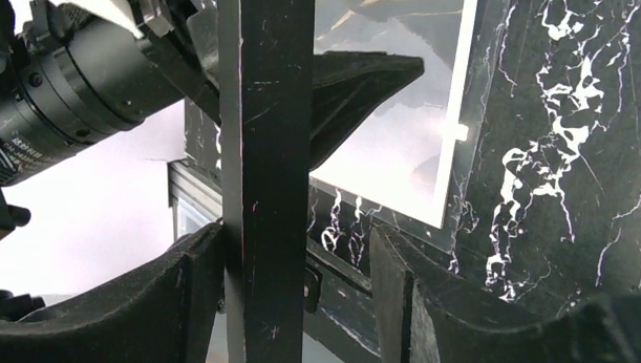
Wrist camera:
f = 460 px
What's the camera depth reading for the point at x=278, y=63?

0.11 m

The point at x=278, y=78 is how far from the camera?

0.11 m

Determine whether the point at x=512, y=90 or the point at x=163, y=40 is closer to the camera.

The point at x=163, y=40

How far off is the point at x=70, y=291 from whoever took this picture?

0.81 m

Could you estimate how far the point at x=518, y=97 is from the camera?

0.38 m

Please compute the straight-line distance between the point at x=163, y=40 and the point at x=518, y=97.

0.31 m

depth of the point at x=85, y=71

0.18 m

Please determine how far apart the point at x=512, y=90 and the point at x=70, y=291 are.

0.80 m

